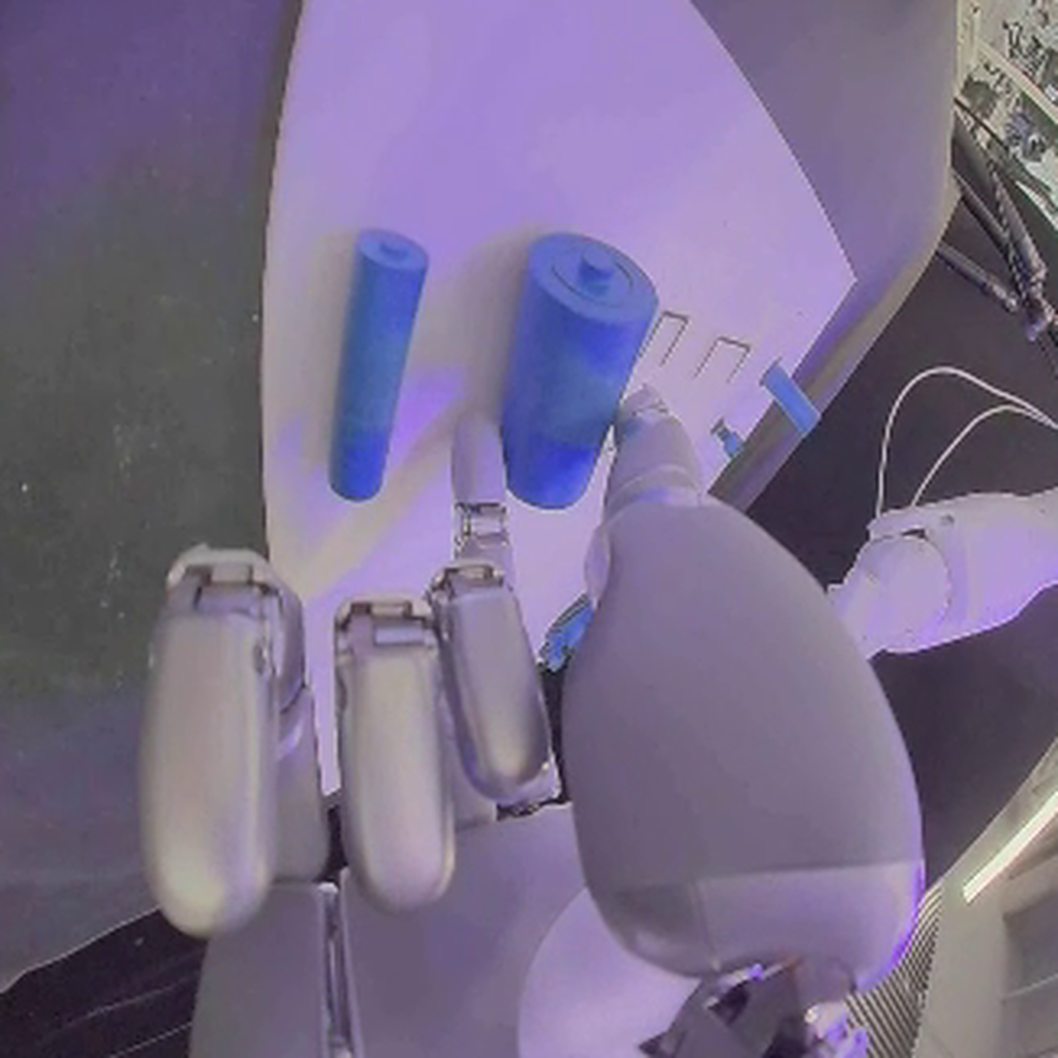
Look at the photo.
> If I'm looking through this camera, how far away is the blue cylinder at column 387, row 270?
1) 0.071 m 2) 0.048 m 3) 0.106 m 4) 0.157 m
1
